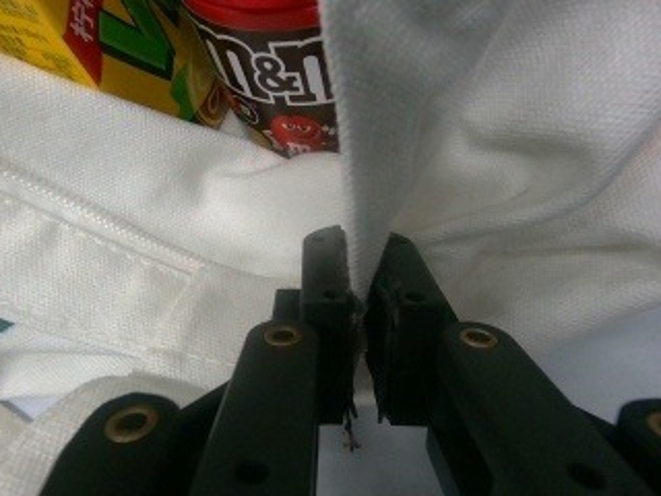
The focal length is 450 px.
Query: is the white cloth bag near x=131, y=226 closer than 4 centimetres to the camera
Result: no
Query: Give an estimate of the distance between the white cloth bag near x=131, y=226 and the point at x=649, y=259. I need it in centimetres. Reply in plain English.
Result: Measured point to point, the white cloth bag near x=131, y=226 and the point at x=649, y=259 are 11.2 centimetres apart.
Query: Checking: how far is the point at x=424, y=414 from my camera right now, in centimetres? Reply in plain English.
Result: The point at x=424, y=414 has a depth from the camera of 7.8 centimetres.
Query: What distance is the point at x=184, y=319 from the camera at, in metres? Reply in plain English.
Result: In this image, the depth of the point at x=184, y=319 is roughly 0.094 metres.
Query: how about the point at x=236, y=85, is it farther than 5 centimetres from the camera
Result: yes
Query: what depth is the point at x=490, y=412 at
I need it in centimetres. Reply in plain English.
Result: The distance between the lens and the point at x=490, y=412 is 5.5 centimetres.
